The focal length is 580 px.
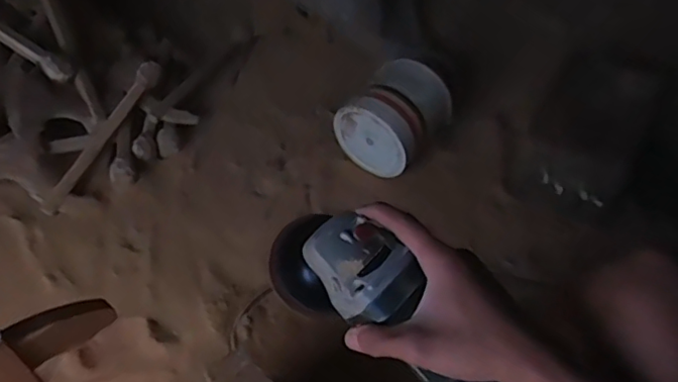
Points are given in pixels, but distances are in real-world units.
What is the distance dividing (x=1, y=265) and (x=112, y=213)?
0.21 m

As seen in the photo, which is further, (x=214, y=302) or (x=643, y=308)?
(x=214, y=302)

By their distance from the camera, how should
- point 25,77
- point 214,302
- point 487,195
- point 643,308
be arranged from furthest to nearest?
point 487,195, point 25,77, point 214,302, point 643,308

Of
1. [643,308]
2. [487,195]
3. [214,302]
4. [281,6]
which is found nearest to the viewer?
[643,308]

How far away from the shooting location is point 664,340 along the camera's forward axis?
446 mm

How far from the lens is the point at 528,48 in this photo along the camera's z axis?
1.39 m

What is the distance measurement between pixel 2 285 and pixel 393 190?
2.385 ft

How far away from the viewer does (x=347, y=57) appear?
1467 millimetres

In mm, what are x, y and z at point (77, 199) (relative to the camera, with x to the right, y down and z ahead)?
(-517, 16, 1153)

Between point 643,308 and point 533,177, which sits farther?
point 533,177

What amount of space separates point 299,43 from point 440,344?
3.833 ft

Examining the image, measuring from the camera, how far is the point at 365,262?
0.45m

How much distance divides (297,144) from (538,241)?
0.53m

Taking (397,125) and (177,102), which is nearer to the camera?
(397,125)

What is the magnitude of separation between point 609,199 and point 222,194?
76.6cm

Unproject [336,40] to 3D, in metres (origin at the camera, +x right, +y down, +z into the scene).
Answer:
(-0.006, -0.382, 1.456)

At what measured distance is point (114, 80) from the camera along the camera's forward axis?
126.3 cm

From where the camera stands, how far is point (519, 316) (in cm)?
42.3

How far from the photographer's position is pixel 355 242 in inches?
18.15

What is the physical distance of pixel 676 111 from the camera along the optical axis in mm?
1077

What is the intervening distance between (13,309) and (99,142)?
357 millimetres

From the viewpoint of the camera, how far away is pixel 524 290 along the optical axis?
1029 millimetres

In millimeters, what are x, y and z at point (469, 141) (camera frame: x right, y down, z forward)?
(280, -105, 1227)
